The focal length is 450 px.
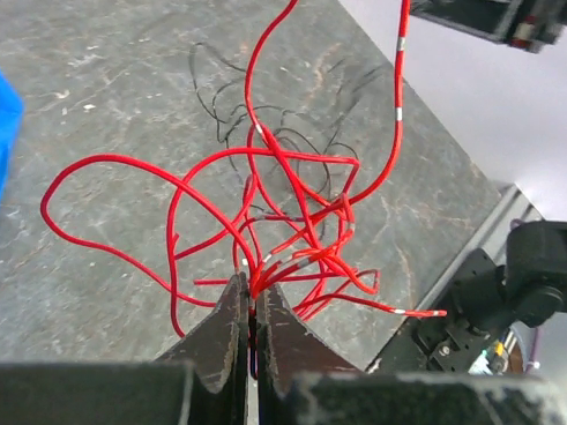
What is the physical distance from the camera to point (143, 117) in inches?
17.19

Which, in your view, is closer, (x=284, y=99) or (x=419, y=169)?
(x=284, y=99)

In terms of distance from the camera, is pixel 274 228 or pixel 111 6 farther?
pixel 111 6

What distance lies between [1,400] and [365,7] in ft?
2.715

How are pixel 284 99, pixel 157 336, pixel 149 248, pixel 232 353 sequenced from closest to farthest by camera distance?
pixel 232 353 < pixel 157 336 < pixel 149 248 < pixel 284 99

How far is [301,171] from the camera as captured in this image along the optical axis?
1.686ft

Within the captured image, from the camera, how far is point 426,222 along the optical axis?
0.588 meters

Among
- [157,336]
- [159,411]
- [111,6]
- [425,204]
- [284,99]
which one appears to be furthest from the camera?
[425,204]

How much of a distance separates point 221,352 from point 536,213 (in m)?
0.787

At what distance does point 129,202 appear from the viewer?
38.5 cm

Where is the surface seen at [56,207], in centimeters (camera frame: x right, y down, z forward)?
(-18.1, -0.4, 34.9)

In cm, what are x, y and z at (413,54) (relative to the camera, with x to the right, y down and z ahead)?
(21.3, -25.8, 76.0)

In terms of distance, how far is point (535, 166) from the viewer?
0.722m

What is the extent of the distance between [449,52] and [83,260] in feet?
2.080

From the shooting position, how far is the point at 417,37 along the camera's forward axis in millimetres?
738

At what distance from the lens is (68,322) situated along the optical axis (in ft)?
1.031

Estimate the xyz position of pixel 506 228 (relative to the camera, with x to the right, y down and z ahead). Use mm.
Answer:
(327, 23, 680)

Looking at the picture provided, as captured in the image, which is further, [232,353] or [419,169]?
[419,169]

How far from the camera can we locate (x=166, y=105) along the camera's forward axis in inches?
18.04

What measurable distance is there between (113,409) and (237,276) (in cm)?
10.8

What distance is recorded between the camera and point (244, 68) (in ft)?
1.798

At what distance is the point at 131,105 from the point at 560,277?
431mm

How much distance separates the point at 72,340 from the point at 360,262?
30.0 cm
